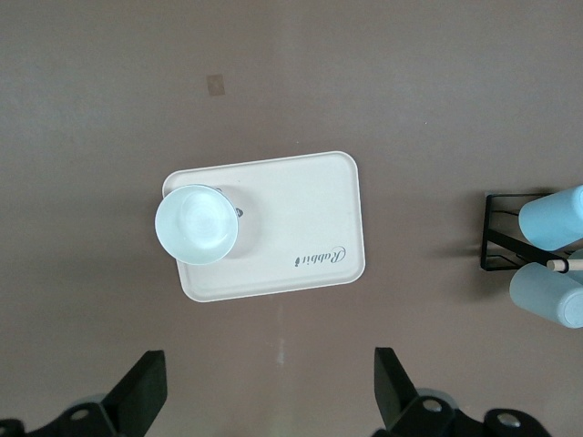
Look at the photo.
I'm wondering whether the light blue cup at [197, 218] is less wide than 10 inches. (yes/no) -> Yes
Say the depth of the light blue cup at [197, 218]. Tell me briefly. -> 21.7 inches from the camera.
